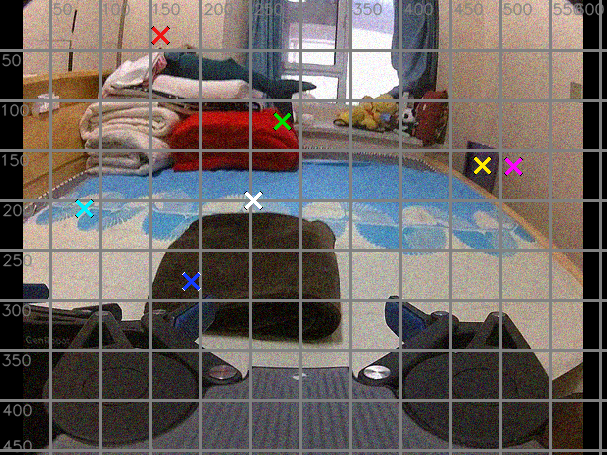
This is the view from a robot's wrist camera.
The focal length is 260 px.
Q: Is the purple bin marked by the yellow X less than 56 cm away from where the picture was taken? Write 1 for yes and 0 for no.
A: 0
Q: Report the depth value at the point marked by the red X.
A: 115.6 cm
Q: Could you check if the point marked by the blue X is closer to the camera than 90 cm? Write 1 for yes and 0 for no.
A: 1
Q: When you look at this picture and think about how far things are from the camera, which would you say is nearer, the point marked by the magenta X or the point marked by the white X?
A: the point marked by the white X
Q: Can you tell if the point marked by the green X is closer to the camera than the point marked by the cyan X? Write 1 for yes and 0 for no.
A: 0
